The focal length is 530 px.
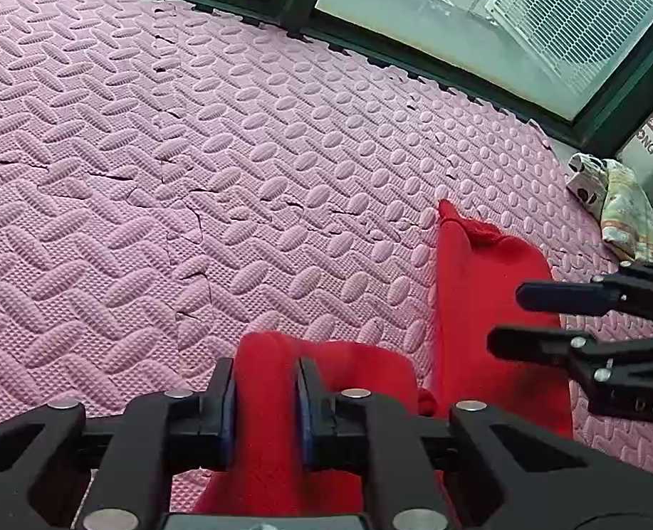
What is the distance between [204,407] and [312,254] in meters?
0.24

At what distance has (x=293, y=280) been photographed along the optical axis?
327mm

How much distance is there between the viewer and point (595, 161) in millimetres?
665

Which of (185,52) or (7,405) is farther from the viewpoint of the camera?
(185,52)

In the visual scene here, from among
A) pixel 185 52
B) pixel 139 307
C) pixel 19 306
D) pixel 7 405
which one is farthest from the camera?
pixel 185 52

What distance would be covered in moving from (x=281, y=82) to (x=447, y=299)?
254mm

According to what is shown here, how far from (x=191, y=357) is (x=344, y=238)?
0.16 meters

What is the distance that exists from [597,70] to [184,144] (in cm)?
76.7

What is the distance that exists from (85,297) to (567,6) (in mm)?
765

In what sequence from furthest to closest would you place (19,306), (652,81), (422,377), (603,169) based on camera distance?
(652,81)
(603,169)
(422,377)
(19,306)

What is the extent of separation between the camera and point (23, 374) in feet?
0.68

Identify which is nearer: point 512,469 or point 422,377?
point 512,469

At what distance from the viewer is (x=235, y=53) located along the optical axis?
46.7 cm

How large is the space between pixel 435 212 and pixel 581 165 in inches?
12.91

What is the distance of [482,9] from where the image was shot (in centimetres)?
65.2

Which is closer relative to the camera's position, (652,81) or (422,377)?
(422,377)

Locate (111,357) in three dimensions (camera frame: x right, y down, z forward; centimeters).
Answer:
(-10.2, 4.5, 23.6)

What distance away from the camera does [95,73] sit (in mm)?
354

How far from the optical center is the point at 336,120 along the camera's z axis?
47.1cm

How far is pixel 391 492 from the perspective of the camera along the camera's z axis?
70 millimetres

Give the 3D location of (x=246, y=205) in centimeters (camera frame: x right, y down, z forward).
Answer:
(-5.3, -4.0, 34.9)

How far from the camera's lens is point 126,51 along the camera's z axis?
0.39 meters

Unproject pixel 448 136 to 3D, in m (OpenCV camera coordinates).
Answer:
(0.141, -0.143, 0.578)
